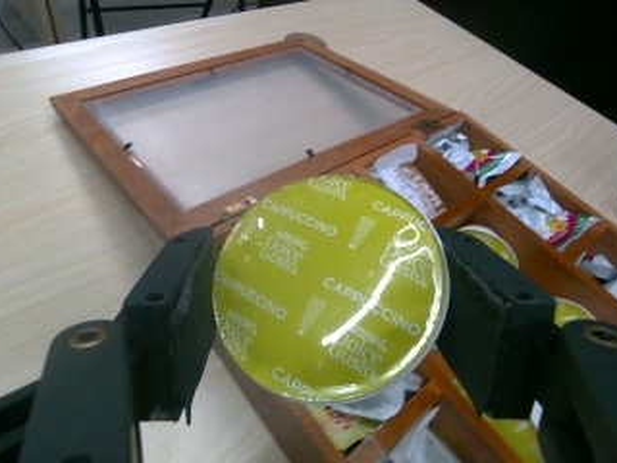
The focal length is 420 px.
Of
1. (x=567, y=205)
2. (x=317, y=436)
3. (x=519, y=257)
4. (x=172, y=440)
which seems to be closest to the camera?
(x=317, y=436)

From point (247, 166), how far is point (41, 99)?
0.179 m

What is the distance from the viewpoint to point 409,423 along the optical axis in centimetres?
18.2

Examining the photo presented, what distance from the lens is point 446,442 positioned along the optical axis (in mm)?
202

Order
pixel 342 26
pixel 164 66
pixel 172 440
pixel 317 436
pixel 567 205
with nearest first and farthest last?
pixel 317 436
pixel 172 440
pixel 567 205
pixel 164 66
pixel 342 26

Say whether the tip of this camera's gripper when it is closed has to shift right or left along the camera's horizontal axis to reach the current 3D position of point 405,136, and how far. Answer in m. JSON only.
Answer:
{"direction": "right", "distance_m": 0.069}

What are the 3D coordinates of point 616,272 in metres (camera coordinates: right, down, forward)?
(0.187, 0.025, 0.267)

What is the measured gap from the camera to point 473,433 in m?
0.189

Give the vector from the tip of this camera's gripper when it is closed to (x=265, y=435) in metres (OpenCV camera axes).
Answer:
(-0.025, 0.097, 0.098)

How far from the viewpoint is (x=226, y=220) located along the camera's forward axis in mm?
227

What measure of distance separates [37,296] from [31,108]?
17.2cm

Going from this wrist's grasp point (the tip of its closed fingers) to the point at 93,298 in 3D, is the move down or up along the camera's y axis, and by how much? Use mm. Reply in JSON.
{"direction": "down", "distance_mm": 32}

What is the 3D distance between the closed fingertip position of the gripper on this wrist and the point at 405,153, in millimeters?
207

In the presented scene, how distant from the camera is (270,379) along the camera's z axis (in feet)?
0.271

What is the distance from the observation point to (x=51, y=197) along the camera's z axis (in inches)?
10.51

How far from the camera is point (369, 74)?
39.2cm

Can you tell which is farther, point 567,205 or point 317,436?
point 567,205

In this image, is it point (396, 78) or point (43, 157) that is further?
point (396, 78)

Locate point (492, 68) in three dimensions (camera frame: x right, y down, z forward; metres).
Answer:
(0.227, -0.202, 0.532)

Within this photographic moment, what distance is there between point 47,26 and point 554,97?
1462 millimetres

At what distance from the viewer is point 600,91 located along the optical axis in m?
0.672

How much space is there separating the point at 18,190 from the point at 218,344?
17.4 cm

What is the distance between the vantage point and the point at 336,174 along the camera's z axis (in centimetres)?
26.6

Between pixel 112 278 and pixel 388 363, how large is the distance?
0.691 feet

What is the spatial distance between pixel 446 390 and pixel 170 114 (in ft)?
0.905

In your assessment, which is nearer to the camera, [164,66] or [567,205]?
[567,205]

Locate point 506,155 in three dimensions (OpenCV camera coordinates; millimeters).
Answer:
(148, -57, 324)
